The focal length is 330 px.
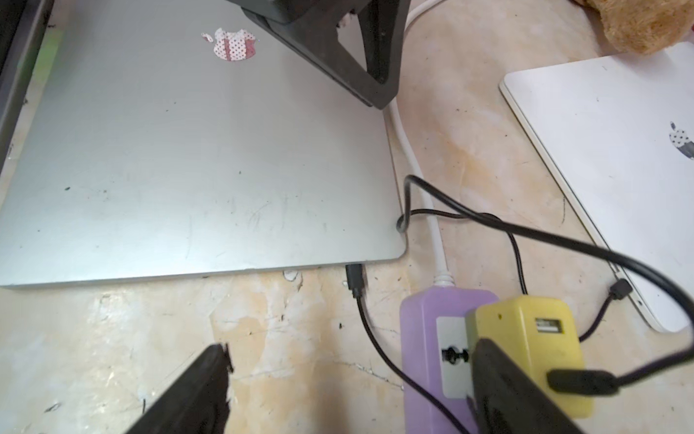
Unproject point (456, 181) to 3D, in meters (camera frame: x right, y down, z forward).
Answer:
(0.082, -0.026, 0.247)

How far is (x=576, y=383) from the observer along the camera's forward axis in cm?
11.9

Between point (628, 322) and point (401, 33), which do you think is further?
point (628, 322)

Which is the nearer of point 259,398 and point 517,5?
point 259,398

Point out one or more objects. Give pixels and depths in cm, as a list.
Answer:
- black charger plug (356,280): 19.6 cm
- yellow charger block (529,344): 13.5 cm
- silver laptop (178,159): 19.4 cm
- purple power strip (431,353): 17.1 cm

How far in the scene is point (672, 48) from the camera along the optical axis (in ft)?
1.186

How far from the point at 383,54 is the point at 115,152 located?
161mm

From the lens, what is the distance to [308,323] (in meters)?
0.190

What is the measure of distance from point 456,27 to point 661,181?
21.9 centimetres

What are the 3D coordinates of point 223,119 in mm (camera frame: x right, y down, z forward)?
(-81, -60, 210)

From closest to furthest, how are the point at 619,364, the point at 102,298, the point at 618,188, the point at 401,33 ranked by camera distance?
the point at 401,33 → the point at 102,298 → the point at 619,364 → the point at 618,188

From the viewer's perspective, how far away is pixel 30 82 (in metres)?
0.203

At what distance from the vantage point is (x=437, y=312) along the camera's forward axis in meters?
0.178

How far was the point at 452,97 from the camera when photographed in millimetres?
280

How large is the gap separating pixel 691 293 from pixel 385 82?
261mm

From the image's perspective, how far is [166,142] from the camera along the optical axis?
196mm

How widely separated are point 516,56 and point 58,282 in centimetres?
39.3

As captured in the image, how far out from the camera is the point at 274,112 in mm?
219
